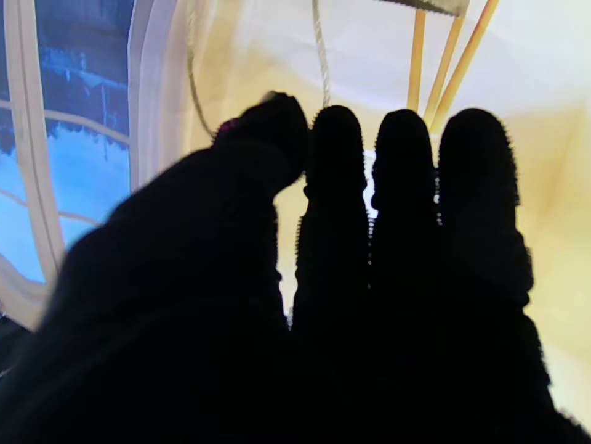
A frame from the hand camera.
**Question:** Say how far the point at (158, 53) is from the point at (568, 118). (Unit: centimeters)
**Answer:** 54.8 centimeters.

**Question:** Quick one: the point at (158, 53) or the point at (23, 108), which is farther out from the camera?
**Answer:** The point at (23, 108).

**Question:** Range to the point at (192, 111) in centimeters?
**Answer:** 49.8 centimeters.

